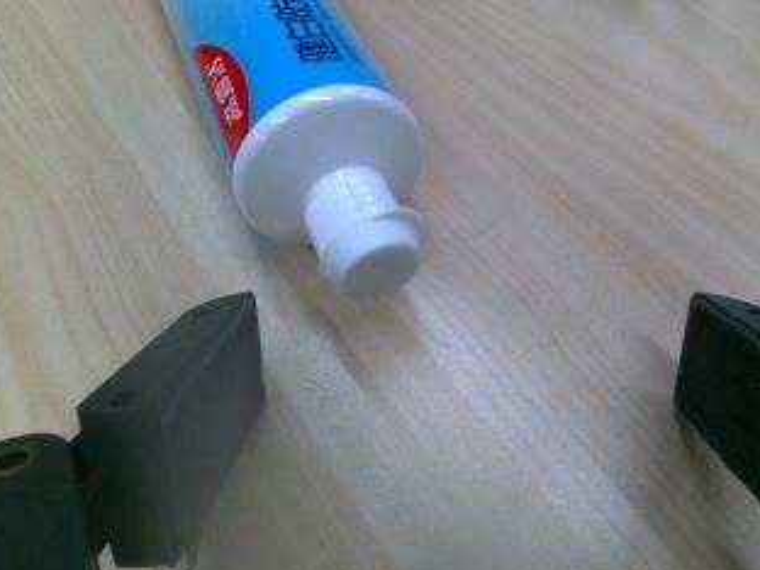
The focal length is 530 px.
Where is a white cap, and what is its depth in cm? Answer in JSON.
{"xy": [364, 230], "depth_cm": 9.4}
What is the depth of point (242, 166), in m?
0.096
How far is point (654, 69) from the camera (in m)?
0.150
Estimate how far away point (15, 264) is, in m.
0.121
